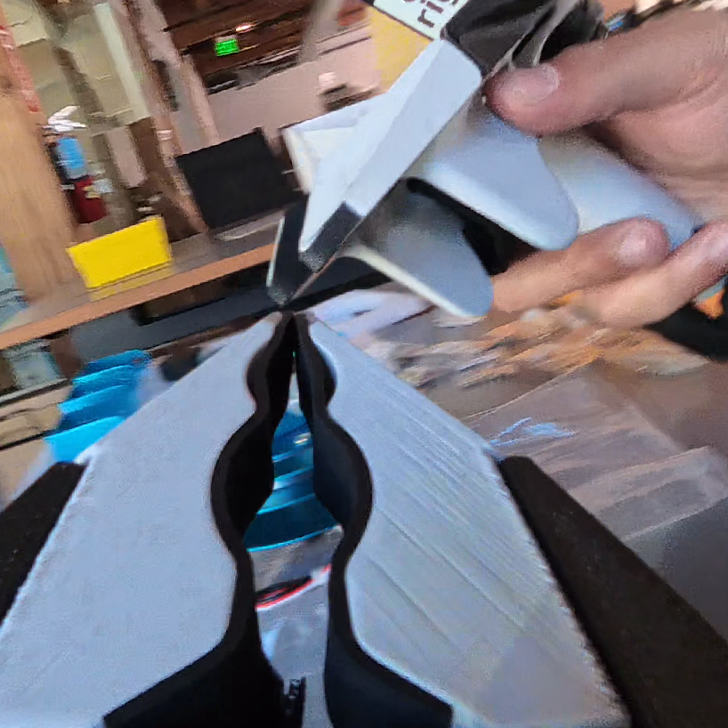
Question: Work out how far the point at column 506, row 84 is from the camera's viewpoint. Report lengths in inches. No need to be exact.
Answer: 7 in.

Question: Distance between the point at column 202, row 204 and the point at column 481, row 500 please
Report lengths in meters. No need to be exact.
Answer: 2.43 m.

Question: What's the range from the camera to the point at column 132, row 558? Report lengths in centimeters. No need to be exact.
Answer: 8 cm.

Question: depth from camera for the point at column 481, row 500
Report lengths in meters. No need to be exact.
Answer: 0.09 m.

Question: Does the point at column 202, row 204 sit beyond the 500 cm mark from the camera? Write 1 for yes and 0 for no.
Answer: 0

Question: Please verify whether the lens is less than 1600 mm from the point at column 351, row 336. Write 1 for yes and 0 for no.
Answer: 1

